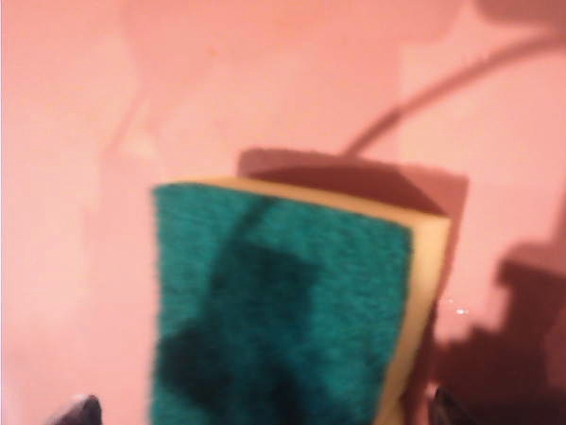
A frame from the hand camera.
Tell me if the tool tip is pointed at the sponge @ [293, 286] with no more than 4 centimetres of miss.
Yes.
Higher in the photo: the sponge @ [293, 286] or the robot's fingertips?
The sponge @ [293, 286].
